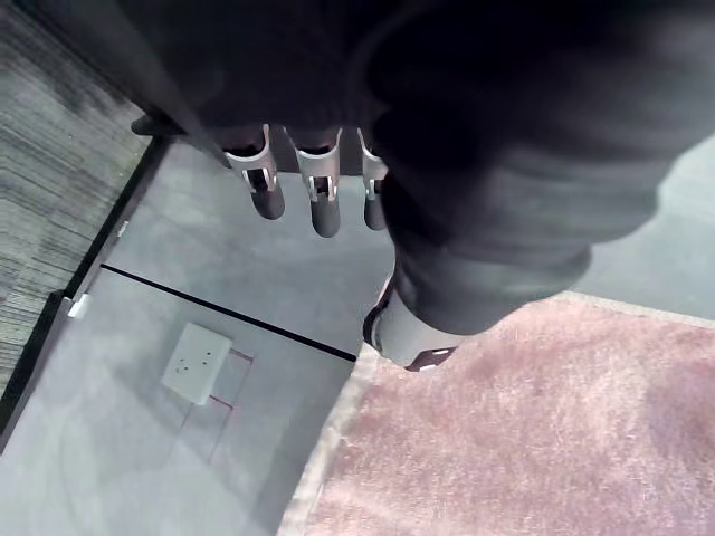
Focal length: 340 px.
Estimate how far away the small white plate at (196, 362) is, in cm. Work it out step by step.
Actual size ≈ 9.0 cm
Edge pixels: (181, 397), (210, 331)
Size in the image = √((210 - 181)² + (397 - 331)²) = 72 px
Depth = focal length · actual size / size in the image = 340 · 9.0 / 72 = 42.5 cm
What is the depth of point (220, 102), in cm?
7.6
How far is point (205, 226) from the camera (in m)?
0.540
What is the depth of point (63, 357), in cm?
56.7
